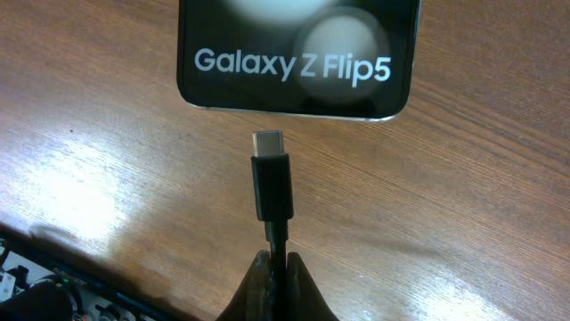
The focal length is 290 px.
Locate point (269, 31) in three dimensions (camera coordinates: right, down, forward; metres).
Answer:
(-0.004, -0.037, 0.084)

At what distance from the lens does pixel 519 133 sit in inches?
10.93

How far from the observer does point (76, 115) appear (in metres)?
0.351

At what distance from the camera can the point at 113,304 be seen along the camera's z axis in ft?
1.117

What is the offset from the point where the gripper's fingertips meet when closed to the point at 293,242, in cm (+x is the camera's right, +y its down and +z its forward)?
(1.3, 5.7, 22.8)

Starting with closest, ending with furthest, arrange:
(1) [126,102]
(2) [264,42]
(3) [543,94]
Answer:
(2) [264,42] < (3) [543,94] < (1) [126,102]

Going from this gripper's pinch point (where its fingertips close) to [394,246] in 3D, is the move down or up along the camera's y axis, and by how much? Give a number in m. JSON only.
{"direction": "down", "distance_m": 0.057}

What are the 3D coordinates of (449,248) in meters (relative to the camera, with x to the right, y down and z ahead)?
(0.174, 0.092, 0.298)

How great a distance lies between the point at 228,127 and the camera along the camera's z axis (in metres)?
0.323

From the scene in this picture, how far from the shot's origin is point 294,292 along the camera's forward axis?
6.6 cm

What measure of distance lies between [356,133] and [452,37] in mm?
130

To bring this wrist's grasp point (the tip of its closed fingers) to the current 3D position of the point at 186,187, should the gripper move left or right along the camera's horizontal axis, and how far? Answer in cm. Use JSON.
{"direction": "left", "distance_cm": 11.2}

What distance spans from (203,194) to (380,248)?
20.6 cm

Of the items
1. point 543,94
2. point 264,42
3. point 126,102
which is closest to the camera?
point 264,42

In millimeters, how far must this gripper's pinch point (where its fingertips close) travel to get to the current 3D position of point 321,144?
224

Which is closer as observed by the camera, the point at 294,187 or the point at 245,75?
the point at 245,75

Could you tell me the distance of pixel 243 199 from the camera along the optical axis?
1.077ft

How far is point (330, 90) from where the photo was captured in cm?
8.4

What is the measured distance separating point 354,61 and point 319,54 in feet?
0.033

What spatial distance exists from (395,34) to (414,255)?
284 mm

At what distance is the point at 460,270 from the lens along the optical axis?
299 millimetres

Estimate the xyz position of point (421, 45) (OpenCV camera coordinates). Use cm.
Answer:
(13.8, -11.4, 28.4)

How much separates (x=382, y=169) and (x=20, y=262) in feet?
1.442

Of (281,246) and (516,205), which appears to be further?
(516,205)

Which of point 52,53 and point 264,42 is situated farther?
point 52,53

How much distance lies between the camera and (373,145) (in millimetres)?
300
